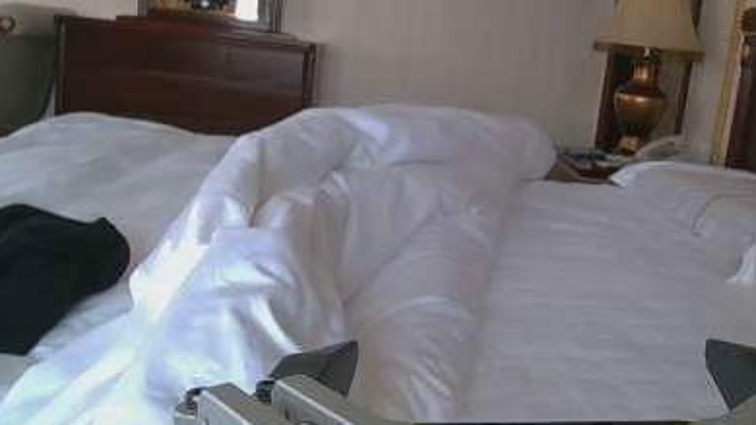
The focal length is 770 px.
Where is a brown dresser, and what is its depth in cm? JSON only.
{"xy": [192, 74], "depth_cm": 352.3}
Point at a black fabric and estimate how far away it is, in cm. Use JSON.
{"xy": [26, 262], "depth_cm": 84.8}
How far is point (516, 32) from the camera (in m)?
4.172
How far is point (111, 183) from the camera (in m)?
1.429
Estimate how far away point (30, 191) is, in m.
1.278
